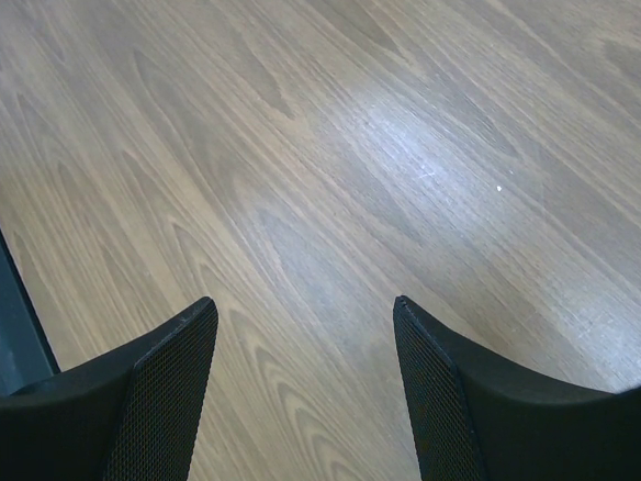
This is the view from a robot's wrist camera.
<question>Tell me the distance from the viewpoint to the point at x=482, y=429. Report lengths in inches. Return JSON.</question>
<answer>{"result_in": 3}</answer>
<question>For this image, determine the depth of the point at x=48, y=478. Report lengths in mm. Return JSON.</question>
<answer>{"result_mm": 61}</answer>
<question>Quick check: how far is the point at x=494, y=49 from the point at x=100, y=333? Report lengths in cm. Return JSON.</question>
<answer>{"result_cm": 38}</answer>
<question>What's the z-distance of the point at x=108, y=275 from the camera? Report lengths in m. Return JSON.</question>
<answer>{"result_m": 0.38}</answer>
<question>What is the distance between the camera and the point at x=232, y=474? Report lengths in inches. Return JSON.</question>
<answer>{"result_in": 12}</answer>
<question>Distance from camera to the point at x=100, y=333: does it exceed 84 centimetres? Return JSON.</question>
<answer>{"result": false}</answer>
